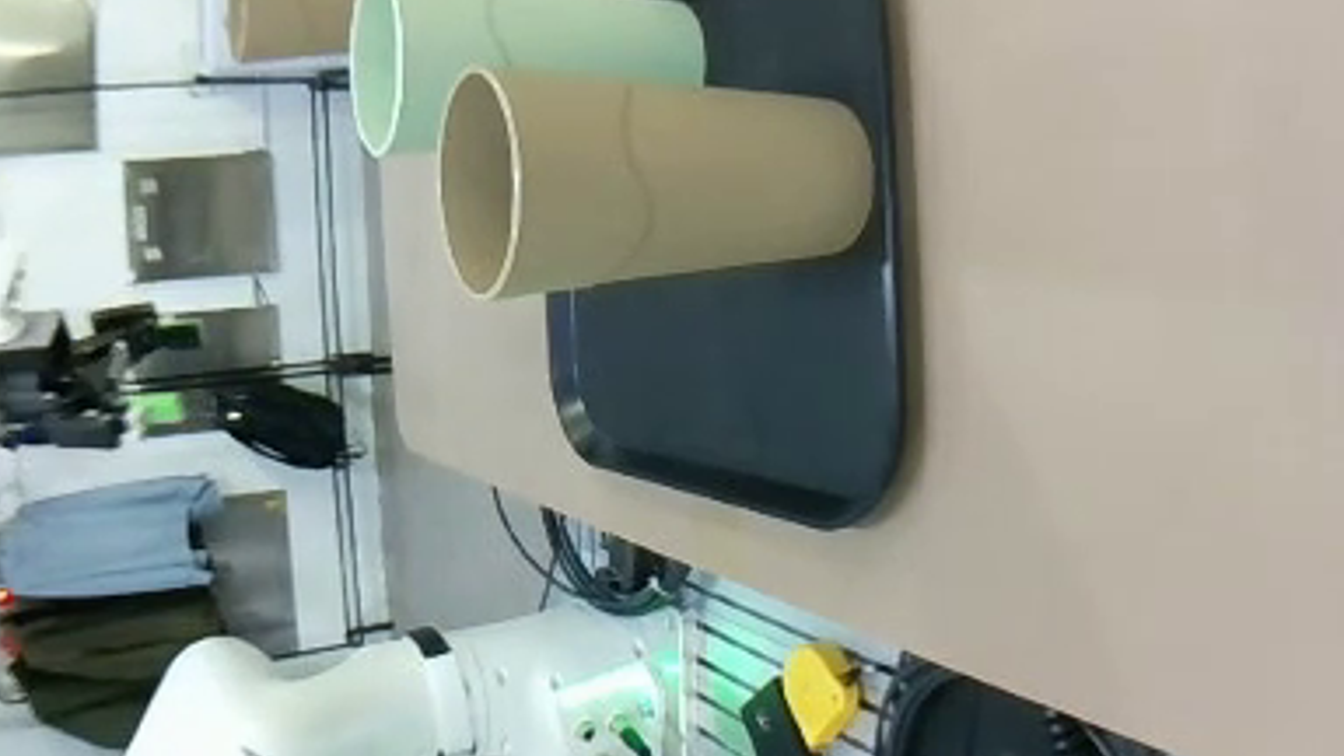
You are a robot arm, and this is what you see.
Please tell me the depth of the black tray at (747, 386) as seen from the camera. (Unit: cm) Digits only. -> 60.1
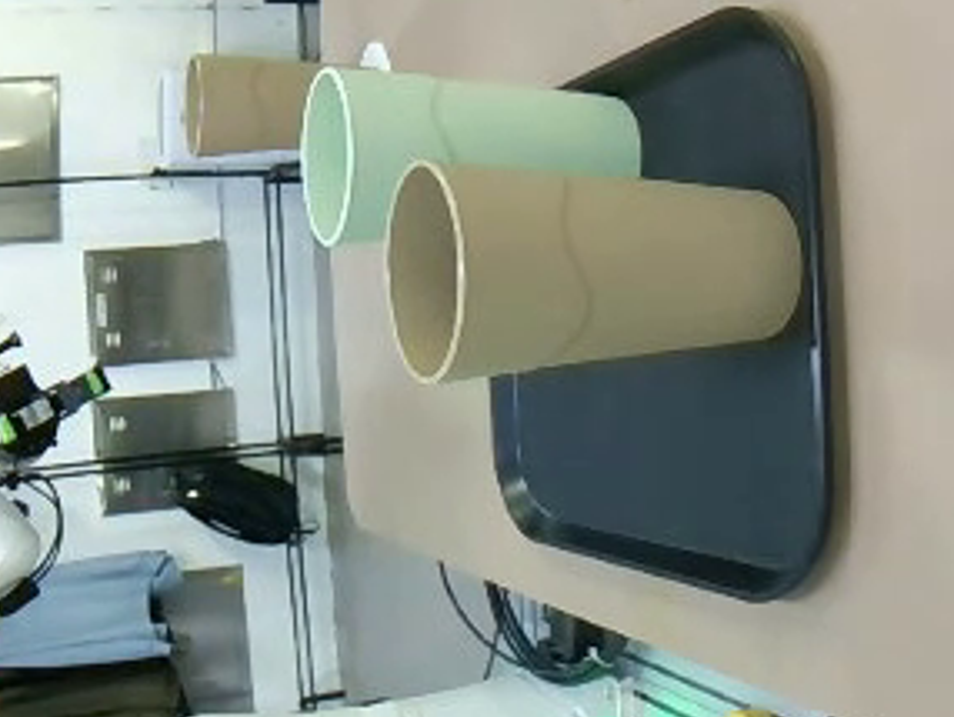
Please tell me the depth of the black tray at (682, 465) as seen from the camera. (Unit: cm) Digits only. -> 60.1
